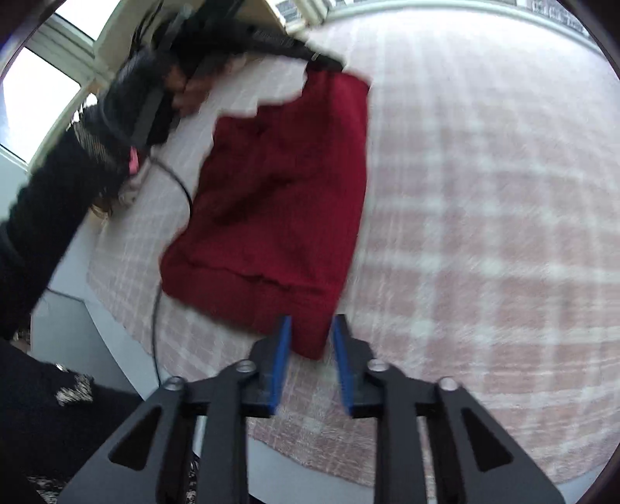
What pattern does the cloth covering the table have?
A checked or plaid pattern
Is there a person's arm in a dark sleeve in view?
Yes, an arm in a dark sleeve reaches in from the left.
what depth is the pink-and-white checked cloth at column 484, row 232 at
Answer in inches.
5.4
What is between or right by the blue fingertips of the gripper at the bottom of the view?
A corner of dark red fabric
